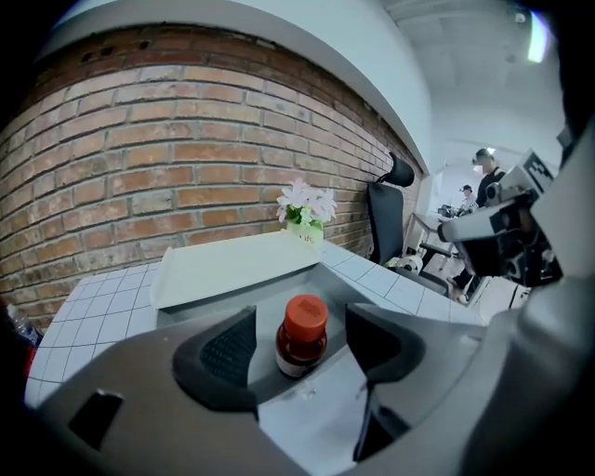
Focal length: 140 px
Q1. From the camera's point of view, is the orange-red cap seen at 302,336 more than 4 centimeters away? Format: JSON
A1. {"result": true}

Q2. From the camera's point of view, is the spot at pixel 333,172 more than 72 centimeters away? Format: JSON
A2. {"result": false}

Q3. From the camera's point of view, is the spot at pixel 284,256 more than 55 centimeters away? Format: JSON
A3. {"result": false}

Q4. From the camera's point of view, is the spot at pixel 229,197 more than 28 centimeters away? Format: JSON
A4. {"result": true}

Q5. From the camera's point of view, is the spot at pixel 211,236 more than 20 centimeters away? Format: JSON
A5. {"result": true}

